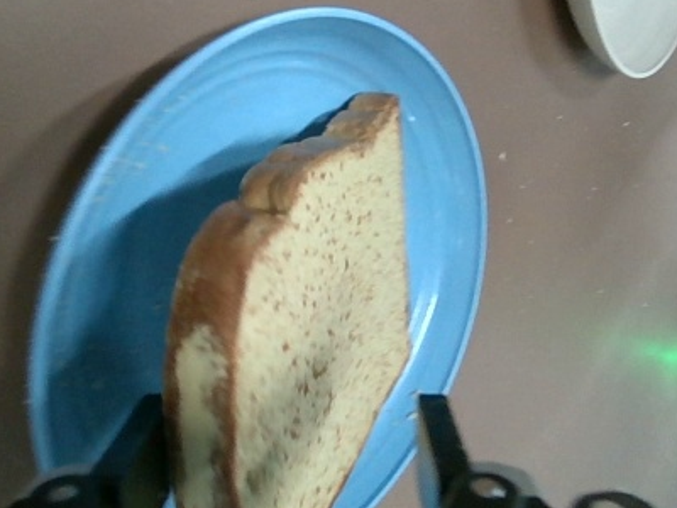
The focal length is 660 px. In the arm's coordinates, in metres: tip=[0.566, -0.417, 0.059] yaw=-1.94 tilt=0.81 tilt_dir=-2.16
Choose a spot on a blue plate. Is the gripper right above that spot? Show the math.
Blue plate: at (269, 77)
Going straight down, the gripper lands at: (295, 424)
Offset right in the picture ≈ 0.049 m (measured parallel to the ground, though from here the point appears left of the landing spot)
Offset up in the picture ≈ 0.079 m
Picture right, in the arm's axes = (cos(yaw), sin(yaw)) = (cos(-1.94), sin(-1.94)) = (-0.361, -0.933)
Picture up, in the arm's axes = (-sin(yaw), cos(yaw)) = (0.933, -0.361)
Move = offset right · picture right + offset up · picture up = 0.049 · (-0.361, -0.933) + 0.079 · (0.933, -0.361) = (0.056, -0.074) m
Target = tip + move = (0.566, -0.417) + (0.056, -0.074) = (0.622, -0.491) m
Distance to move = √(0.056² + (-0.074)²) = 0.093 m
Lined up (within 0.02 m)? 0.093 ≥ 0.02, so no
